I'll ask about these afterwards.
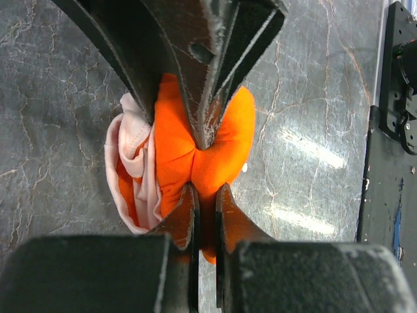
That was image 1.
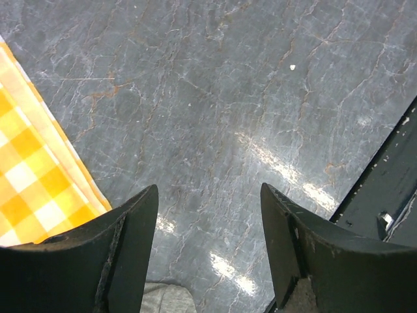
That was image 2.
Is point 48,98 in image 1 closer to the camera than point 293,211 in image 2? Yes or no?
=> no
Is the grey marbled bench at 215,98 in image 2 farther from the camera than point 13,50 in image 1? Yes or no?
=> yes
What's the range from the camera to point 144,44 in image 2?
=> 0.300 m
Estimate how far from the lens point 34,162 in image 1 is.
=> 0.137 m
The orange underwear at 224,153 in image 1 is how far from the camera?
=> 0.140 m
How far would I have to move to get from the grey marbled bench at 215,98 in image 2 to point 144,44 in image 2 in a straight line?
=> 0.104 m
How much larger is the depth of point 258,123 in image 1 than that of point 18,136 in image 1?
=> 0.080 m
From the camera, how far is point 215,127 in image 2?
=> 0.302 m
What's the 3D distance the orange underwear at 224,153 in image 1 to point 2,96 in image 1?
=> 0.122 m
